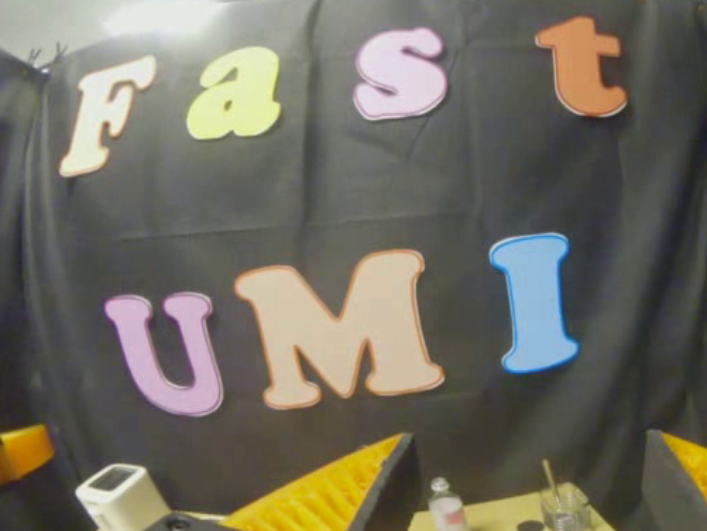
[INFO] range pixel (x=693, y=240) to pixel (x=686, y=223) (cm): 4.8
[INFO] pixel (x=693, y=240) distance from lens (cm): 78.5
[INFO] pixel (x=686, y=223) depth value (cm): 79.4
[INFO] depth to pixel (x=232, y=387) (cm): 88.8
[INFO] lens-to-pixel (x=462, y=475) distance (cm): 86.9
[INFO] 3D distance between pixel (x=232, y=387) and pixel (x=161, y=348) (cm): 18.0
